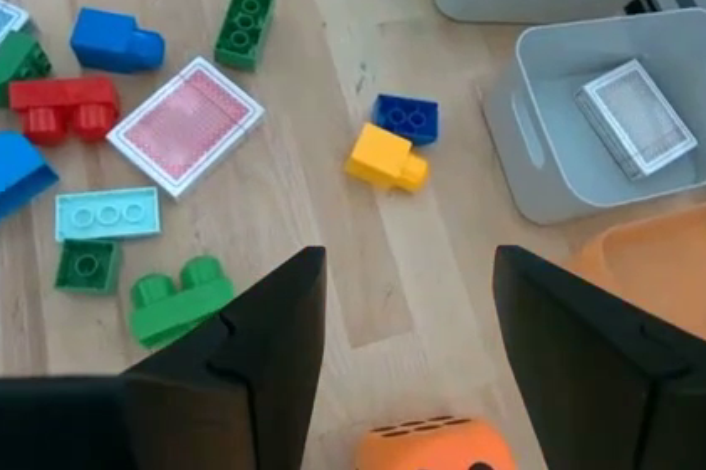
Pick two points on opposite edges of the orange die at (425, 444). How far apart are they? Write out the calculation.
Physical size ≈ 8.4 cm
Edge pixels: (359, 444), (507, 444)
Apparent size = 507 - 359 = 148 px
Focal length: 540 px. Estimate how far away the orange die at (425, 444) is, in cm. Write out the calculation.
Depth = focal length × physical size / apparent size = 540 × 8.4 / 148 = 30.6 cm
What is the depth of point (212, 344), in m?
0.065
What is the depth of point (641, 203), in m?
0.449
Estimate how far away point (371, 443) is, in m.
0.309
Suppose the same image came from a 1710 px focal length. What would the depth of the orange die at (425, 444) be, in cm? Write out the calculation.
Depth = focal length × physical size / apparent size = 1710 × 8.4 / 148 = 97.1 cm
